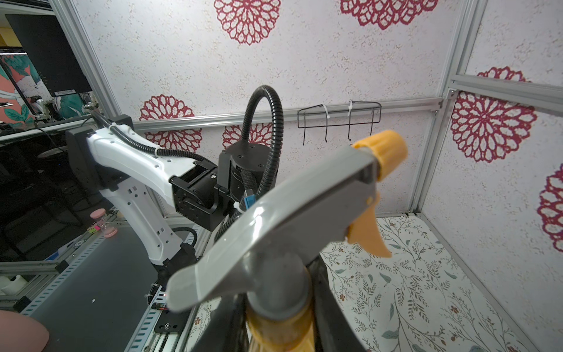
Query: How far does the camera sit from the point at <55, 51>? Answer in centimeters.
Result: 61.9 centimeters
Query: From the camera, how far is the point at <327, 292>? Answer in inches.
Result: 3.1 inches
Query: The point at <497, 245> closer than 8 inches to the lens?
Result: no
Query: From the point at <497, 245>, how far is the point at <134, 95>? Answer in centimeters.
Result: 107.9 centimeters
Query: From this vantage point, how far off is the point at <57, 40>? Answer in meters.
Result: 0.613 meters
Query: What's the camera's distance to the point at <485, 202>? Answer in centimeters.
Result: 49.8 centimeters
